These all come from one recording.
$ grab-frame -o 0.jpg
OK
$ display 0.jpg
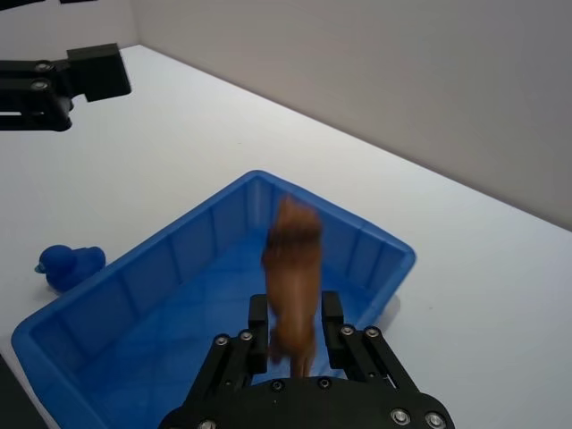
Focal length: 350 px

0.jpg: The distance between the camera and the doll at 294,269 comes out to 16.3 cm.
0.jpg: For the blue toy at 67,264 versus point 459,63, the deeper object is point 459,63.
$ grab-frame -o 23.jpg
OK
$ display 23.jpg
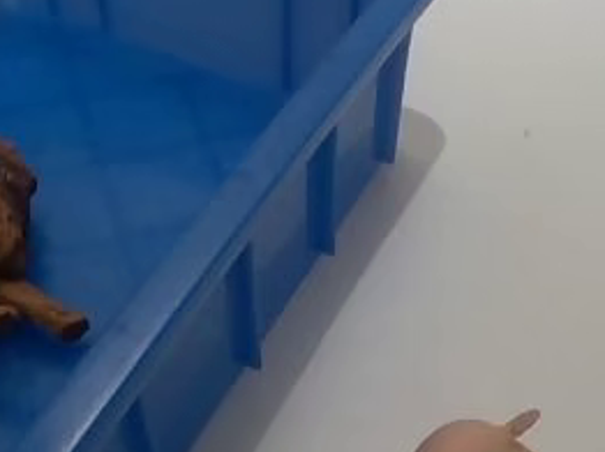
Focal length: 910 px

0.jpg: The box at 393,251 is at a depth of 29.5 cm.
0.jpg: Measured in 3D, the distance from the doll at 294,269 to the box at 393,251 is 15.8 cm.
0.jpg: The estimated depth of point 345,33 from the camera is 49.5 cm.
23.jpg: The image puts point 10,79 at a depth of 33.0 cm.
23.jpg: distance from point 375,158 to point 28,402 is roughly 13.2 cm
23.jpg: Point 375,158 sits 29.6 cm from the camera.
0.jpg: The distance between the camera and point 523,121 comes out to 40.5 cm.
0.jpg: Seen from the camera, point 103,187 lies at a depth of 44.4 cm.
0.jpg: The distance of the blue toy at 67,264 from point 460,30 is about 48.1 cm.
